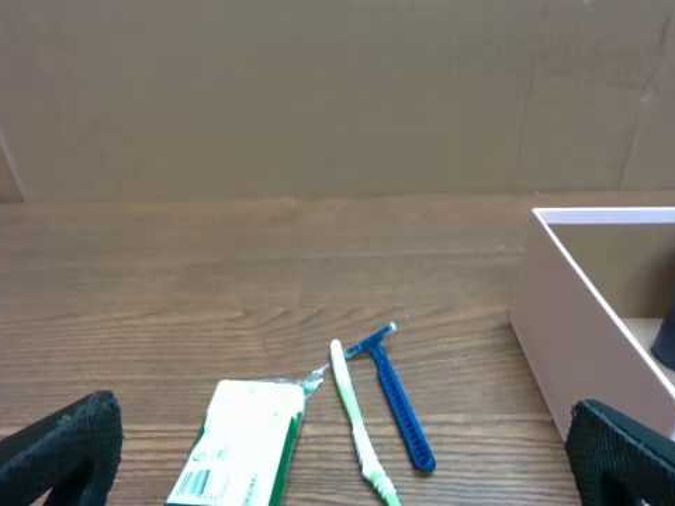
Which way should the box at (x=608, y=255) slide to get closer to the centre of the photo, left or right?
Left
Pushed sideways the long way to the frame's border, which border does the box at (x=608, y=255) hit, right or left?
Left
